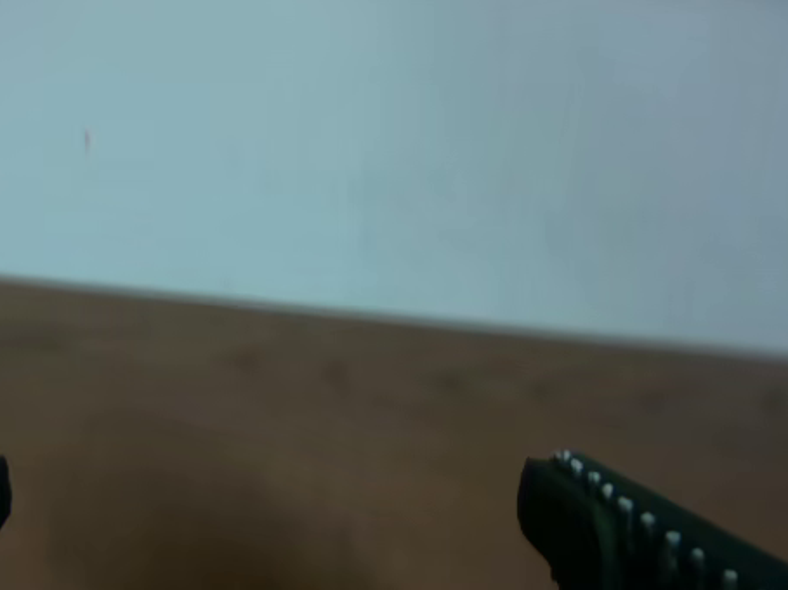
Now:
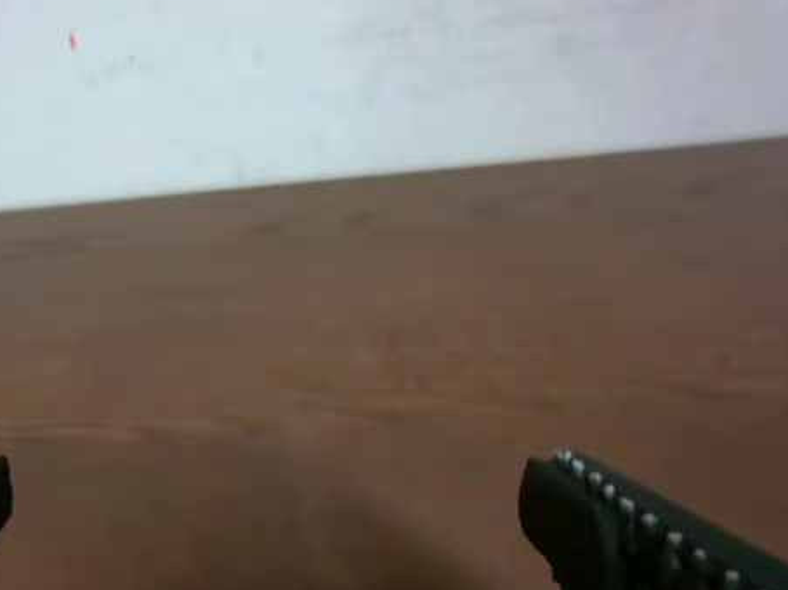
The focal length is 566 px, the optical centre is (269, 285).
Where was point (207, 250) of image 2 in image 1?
[183, 378]
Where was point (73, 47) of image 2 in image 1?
[85, 143]
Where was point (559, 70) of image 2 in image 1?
[545, 256]
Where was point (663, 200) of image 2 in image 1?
[616, 408]
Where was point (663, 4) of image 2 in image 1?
[648, 221]
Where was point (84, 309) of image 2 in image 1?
[52, 432]
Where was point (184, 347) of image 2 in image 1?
[146, 506]
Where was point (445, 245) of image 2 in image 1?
[411, 423]
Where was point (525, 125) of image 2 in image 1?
[504, 296]
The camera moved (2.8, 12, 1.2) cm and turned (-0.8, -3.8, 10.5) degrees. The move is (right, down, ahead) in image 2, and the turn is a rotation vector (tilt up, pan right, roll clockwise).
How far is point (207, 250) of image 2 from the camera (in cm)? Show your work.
Same point in image 1: (183, 378)
Lens distortion: small
Corrected for the turn = (183, 378) rotated by (0.8, 3.8, -10.5) degrees = (238, 380)
Shift in y = 380 − 250 = 130 px
Pixels from centre = 380 − 285 = 95 px
Depth = (focal length × move down − pixels from centre × move ahead) / shift = (566 × 12 − 95 × 1.2) / 130 = (6792 − 114) / 130 = 6678 / 130 = 51.4 cm
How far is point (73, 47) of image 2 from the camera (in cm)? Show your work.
Same point in image 1: (85, 143)
Lens distortion: small
Corrected for the turn = (85, 143) rotated by (0.8, 3.8, -10.5) degrees = (102, 170)
Shift in y = 170 − 47 = 123 px
Pixels from centre = 170 − 285 = -115 px
Depth = (focal length × move down − pixels from centre × move ahead) / shift = (566 × 12 − (-115) × 1.2) / 123 = (6792 − (-138)) / 123 = 6930 / 123 = 56.3 cm
